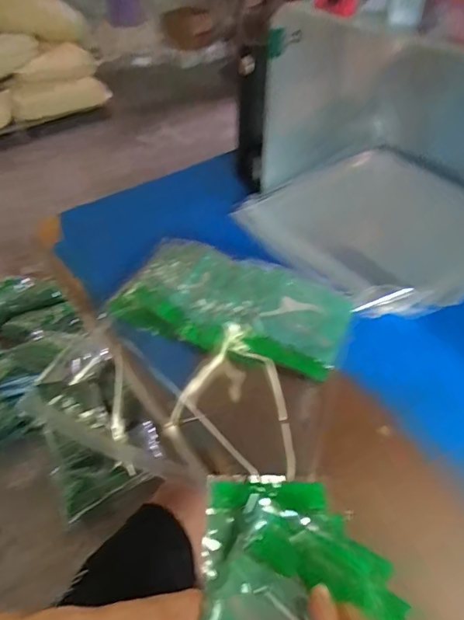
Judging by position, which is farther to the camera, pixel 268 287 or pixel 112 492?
pixel 112 492

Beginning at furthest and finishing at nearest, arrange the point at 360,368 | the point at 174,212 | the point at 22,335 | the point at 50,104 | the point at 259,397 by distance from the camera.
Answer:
the point at 50,104
the point at 22,335
the point at 174,212
the point at 259,397
the point at 360,368

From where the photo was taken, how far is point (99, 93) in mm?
2125

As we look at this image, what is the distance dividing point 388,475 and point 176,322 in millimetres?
289

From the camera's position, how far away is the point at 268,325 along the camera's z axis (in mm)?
525

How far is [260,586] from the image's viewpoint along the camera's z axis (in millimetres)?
343

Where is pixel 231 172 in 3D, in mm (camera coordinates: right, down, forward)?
(-1, -237, 764)

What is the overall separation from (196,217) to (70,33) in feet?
6.833

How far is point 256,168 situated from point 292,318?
0.917ft

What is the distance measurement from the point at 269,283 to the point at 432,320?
0.204 meters

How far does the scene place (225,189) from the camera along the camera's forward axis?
0.784 metres

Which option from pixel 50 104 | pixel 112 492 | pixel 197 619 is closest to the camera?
pixel 197 619

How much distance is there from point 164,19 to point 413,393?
2.111m

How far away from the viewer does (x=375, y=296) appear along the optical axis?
0.564 meters

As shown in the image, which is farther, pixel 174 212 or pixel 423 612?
pixel 174 212

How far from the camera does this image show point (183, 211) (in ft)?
2.788

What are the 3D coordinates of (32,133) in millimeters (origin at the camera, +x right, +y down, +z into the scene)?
(-1050, -927, 2319)

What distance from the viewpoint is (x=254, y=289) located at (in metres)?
0.545

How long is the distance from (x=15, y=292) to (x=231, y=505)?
148.2 cm

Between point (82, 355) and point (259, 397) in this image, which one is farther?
point (82, 355)

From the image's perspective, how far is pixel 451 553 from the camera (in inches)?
14.64

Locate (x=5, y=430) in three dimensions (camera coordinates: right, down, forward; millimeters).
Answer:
(-634, 336, 1238)

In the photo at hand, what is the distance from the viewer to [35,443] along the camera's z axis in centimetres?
123.2
